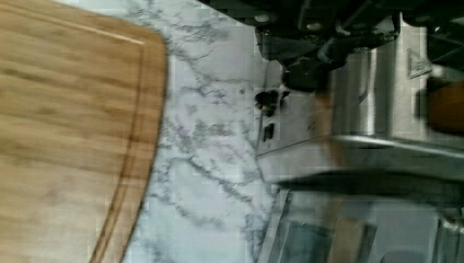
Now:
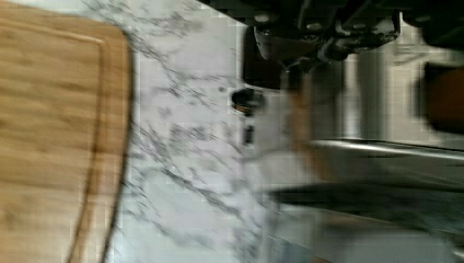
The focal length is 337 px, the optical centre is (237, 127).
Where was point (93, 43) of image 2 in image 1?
[134, 44]
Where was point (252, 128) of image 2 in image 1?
[273, 126]
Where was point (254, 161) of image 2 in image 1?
[275, 153]
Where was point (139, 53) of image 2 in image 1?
[172, 55]
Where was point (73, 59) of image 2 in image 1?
[116, 57]
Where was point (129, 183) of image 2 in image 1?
[156, 170]
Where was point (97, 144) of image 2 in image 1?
[134, 133]
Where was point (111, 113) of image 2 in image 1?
[147, 107]
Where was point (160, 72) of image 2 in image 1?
[189, 74]
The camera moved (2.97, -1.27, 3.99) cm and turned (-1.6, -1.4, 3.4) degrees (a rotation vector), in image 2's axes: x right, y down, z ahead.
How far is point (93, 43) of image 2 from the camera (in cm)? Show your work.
In image 1: (134, 44)
Lens distortion: small
Corrected for the turn = (134, 44) rotated by (1.6, 1.4, -3.4) degrees = (137, 41)
Disparity in x = 137 - 93 = 44 px
Pixels from centre = 137 - 237 = -100 px
Depth = (focal length * move right - pixels from centre * move ahead) / disparity = (337 * 2.97 - (-100) * 3.99) / 44 = (1000.89 - (-399)) / 44 = 1399.89 / 44 = 31.8 cm
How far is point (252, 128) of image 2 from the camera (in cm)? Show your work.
In image 1: (273, 126)
Lens distortion: small
Corrected for the turn = (273, 126) rotated by (1.6, 1.4, -3.4) degrees = (281, 114)
Disparity in x = 281 - 252 = 29 px
Pixels from centre = 281 - 237 = 44 px
Depth = (focal length * move right - pixels from centre * move ahead) / disparity = (337 * 2.97 - 44 * 3.99) / 29 = (1000.89 - 175.56) / 29 = 825.33 / 29 = 28.5 cm
